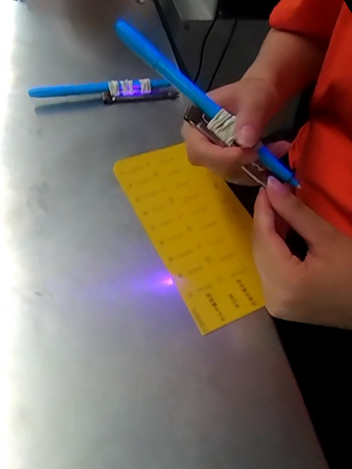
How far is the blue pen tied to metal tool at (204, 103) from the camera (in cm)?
24.9
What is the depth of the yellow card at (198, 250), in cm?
32.7
